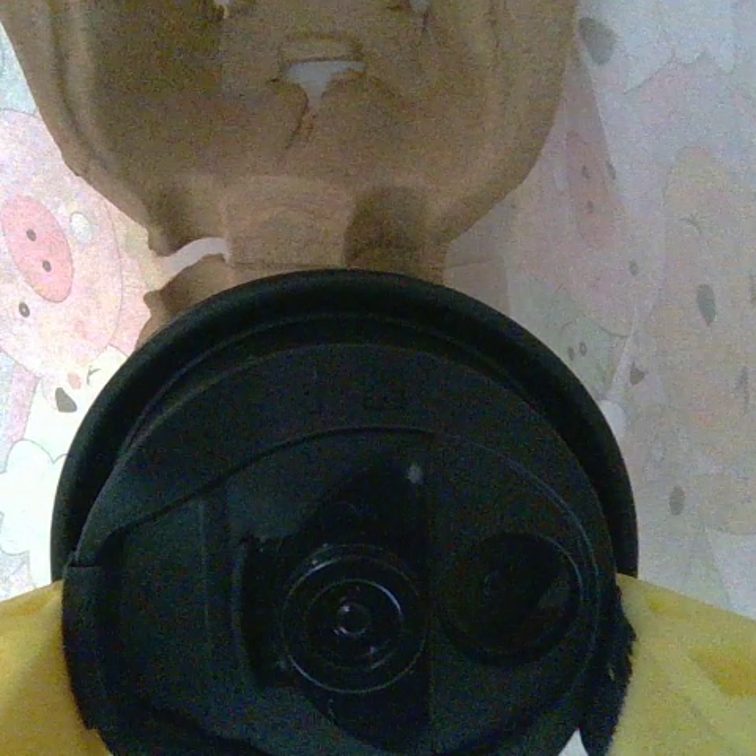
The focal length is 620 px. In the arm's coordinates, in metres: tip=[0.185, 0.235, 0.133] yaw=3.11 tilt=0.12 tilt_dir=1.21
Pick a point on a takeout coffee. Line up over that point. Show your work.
Takeout coffee: at (348, 552)
Going straight down, the gripper lands at: (342, 613)
Offset right in the image: about 0.001 m
Offset up in the image: about 0.016 m
Image right, in the arm's axes = (cos(yaw), sin(yaw)) = (cos(3.11), sin(3.11)) = (-1.000, 0.032)
Image up, in the arm's axes = (-sin(yaw), cos(yaw)) = (-0.032, -1.000)
Move = offset right * image right + offset up * image up = 0.001 * (-1.000, 0.032) + 0.016 * (-0.032, -1.000) = (-0.002, -0.016) m
Goal = tip + move = (0.185, 0.235) + (-0.002, -0.016) = (0.183, 0.219) m
Distance to move = sqrt((-0.002)^2 + (-0.016)^2) = 0.016 m
Lined up before the move (within 0.02 m)? 0.016 < 0.02, so yes
